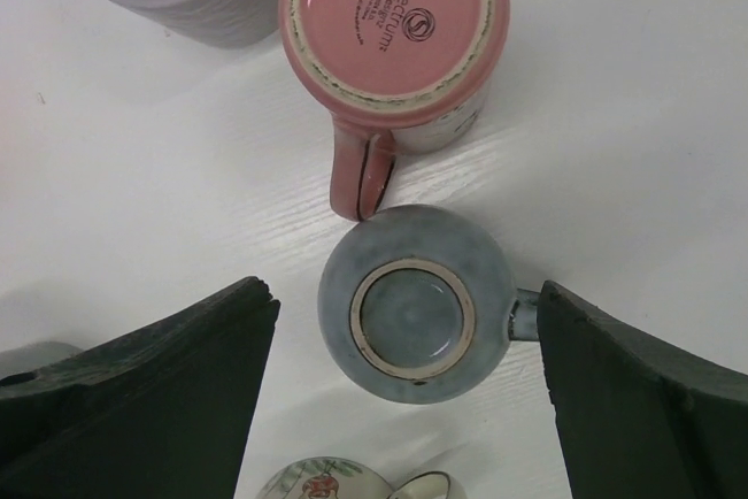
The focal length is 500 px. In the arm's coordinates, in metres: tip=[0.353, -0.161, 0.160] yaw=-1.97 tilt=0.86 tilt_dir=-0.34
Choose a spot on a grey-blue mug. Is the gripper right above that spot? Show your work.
Grey-blue mug: pixel (426, 309)
Where the gripper would land: (418, 266)
Error right in the image ≈ 0.004 m
Error up in the image ≈ -0.019 m
Image right, in the arm's axes = (cos(yaw), sin(yaw)) = (cos(-1.97), sin(-1.97)) = (-0.389, -0.921)
Image up, in the arm's axes = (-sin(yaw), cos(yaw)) = (0.921, -0.389)
Move = error right × image right + error up × image up = 0.004 × (-0.389, -0.921) + (-0.019) × (0.921, -0.389) = (-0.019, 0.004) m
New position = tip + move = (0.353, -0.161) + (-0.019, 0.004) = (0.334, -0.157) m
Distance to move = √((-0.019)² + 0.004²) = 0.019 m
Lined up (within 0.02 m)? 0.019 < 0.02, so yes
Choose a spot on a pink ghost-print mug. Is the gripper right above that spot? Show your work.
Pink ghost-print mug: pixel (392, 14)
Where the gripper would land: (418, 266)
Error right in the image ≈ -0.009 m
Error up in the image ≈ 0.095 m
Image right, in the arm's axes = (cos(yaw), sin(yaw)) = (cos(-1.97), sin(-1.97)) = (-0.389, -0.921)
Image up, in the arm's axes = (-sin(yaw), cos(yaw)) = (0.921, -0.389)
Move = error right × image right + error up × image up = -0.009 × (-0.389, -0.921) + 0.095 × (0.921, -0.389) = (0.091, -0.029) m
New position = tip + move = (0.353, -0.161) + (0.091, -0.029) = (0.444, -0.190) m
Distance to move = √(0.091² + (-0.029)²) = 0.096 m
Lined up (within 0.02 m)? 0.096 ≥ 0.02, so no
